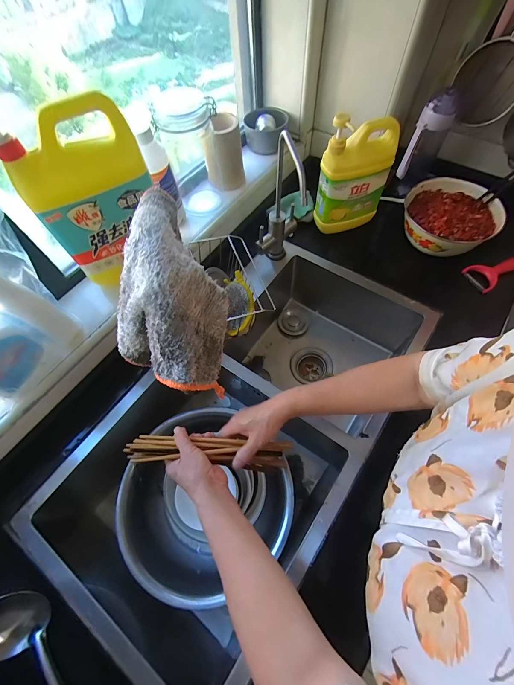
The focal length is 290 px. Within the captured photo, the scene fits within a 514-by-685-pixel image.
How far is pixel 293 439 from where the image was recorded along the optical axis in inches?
27.52

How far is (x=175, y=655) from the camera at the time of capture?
0.454m

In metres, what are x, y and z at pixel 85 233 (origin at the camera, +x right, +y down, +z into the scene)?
(-0.268, -0.170, 0.457)

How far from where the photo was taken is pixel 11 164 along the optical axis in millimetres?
365

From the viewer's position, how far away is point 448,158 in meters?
0.776

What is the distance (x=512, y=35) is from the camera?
1.756ft

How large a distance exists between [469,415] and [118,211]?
0.534 m

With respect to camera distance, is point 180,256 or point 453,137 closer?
point 180,256

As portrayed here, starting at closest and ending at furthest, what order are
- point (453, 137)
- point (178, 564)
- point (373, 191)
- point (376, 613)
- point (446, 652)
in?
point (446, 652) < point (376, 613) < point (178, 564) < point (373, 191) < point (453, 137)

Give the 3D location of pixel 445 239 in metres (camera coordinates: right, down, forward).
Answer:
(0.387, -0.211, 0.603)

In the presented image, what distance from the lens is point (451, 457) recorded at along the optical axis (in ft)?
0.928

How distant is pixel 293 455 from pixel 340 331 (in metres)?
0.346

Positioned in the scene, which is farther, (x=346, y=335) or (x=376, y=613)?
(x=346, y=335)

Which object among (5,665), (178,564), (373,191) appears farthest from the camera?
(373,191)

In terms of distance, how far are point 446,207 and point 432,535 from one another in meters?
0.658

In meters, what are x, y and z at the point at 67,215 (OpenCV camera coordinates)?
(-0.274, -0.184, 0.424)

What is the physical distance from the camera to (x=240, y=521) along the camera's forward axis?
14.92 inches

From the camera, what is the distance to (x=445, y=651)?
0.205 meters

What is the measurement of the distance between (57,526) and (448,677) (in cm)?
57.5

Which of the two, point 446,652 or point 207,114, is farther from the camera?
point 207,114

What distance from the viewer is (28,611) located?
15.99 inches

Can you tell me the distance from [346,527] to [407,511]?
9.67 inches

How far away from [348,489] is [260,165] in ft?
2.434
